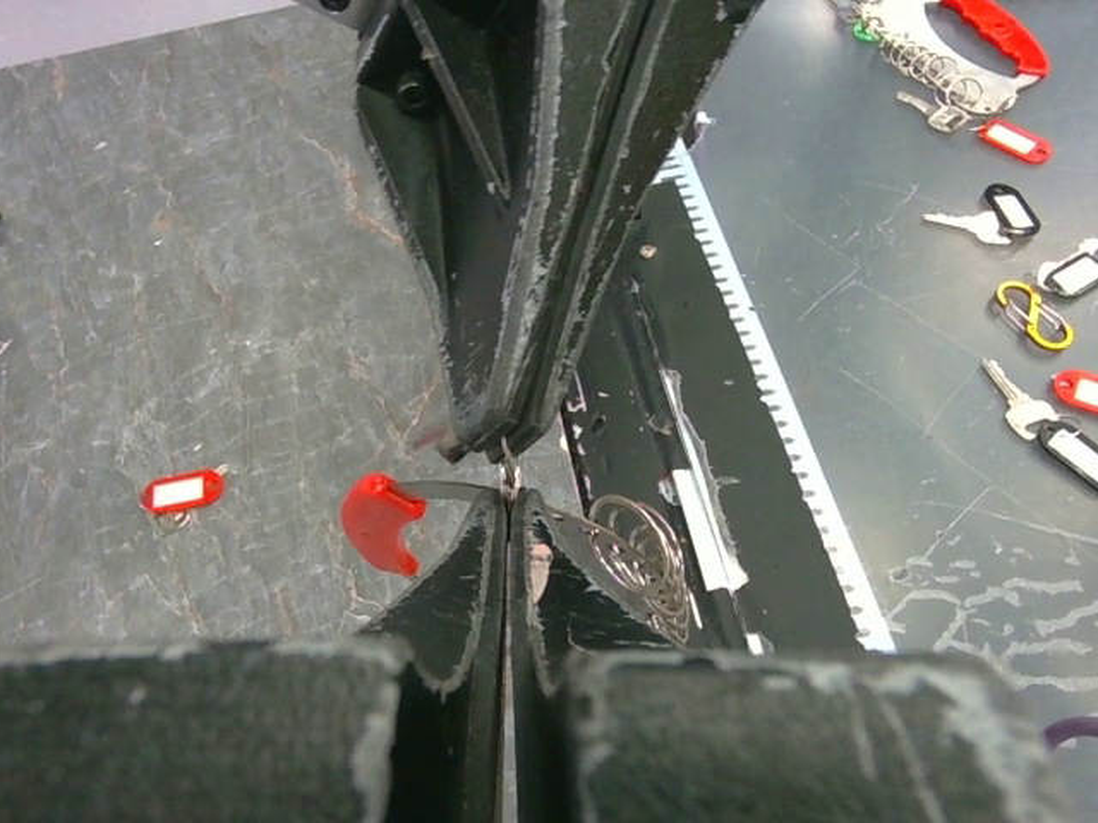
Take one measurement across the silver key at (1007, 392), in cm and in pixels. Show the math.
Real size ≈ 4.0 cm
Edge pixels: (983, 368), (1037, 423)
Apparent size = sqrt((1037 - 983)^2 + (423 - 368)^2) = 77 px
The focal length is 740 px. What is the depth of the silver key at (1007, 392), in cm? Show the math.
Depth = focal length * real size / apparent size = 740 * 4.0 / 77 = 38.4 cm
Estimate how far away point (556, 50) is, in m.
0.104
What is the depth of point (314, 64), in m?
0.645
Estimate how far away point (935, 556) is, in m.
0.374
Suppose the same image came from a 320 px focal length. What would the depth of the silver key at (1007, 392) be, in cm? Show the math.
Depth = focal length * real size / apparent size = 320 * 4.0 / 77 = 16.6 cm
